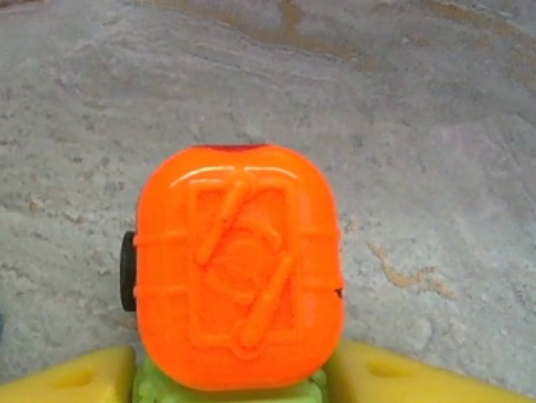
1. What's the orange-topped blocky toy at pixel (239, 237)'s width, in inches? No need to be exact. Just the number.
1
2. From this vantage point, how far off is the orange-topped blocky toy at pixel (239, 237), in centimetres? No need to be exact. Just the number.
7
